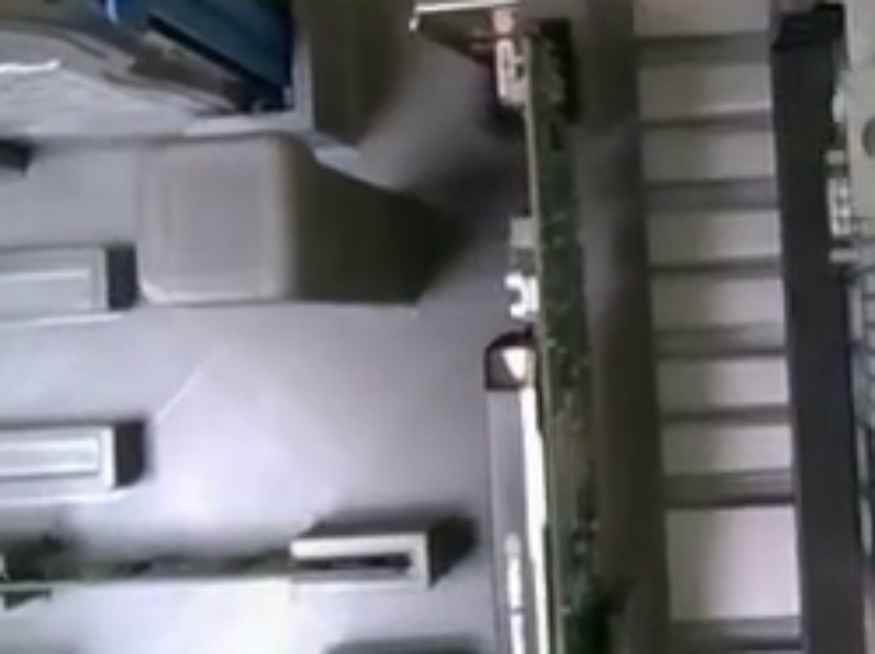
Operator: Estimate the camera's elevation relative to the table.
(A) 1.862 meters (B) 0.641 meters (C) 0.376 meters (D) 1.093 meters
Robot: C
